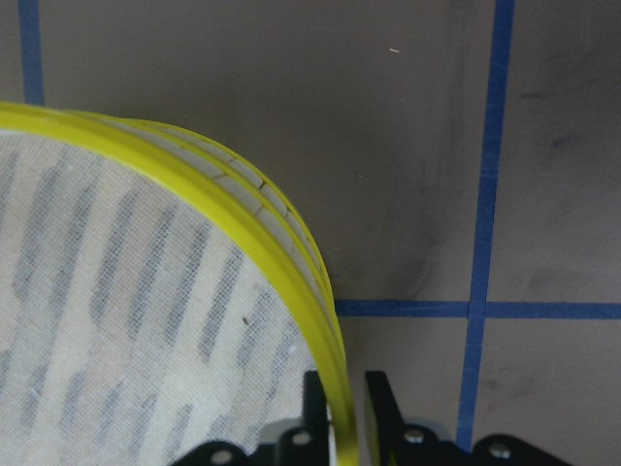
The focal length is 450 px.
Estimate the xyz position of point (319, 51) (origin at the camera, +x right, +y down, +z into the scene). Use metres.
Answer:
(0.004, -0.093, 0.228)

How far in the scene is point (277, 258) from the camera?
0.436 ft

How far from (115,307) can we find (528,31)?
0.23 metres

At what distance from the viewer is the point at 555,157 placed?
240mm

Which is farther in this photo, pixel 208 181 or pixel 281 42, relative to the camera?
pixel 281 42

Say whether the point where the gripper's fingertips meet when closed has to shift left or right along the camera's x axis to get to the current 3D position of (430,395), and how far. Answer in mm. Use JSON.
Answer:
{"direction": "right", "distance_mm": 58}

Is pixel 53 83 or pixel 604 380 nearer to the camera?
pixel 53 83

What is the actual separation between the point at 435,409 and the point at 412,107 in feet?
0.57

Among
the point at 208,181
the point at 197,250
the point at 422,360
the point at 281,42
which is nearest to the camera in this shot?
the point at 208,181

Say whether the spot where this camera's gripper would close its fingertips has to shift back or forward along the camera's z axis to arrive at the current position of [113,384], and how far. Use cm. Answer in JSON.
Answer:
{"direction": "forward", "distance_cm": 2.1}

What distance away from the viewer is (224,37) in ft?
0.74

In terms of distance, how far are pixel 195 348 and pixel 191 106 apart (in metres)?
0.12

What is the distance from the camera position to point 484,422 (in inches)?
10.60

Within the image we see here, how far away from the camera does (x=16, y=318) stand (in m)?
0.17

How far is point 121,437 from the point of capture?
7.18 inches

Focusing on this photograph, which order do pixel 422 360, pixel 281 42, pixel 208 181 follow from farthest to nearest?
pixel 422 360, pixel 281 42, pixel 208 181

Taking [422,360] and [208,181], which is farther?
[422,360]

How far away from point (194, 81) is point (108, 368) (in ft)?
0.47

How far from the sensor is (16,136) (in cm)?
15.3

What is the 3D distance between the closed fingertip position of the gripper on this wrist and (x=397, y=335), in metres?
0.10

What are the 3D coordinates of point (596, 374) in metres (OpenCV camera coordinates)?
(0.168, 0.082, 0.265)

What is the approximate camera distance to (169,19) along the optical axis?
0.22 metres

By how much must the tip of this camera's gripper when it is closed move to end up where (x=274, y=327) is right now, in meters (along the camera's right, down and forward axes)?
(-0.026, -0.023, 0.008)

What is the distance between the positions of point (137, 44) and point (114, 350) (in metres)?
0.15

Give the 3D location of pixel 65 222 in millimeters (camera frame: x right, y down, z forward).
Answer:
(-92, -4, 168)

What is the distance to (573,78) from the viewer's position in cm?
23.3
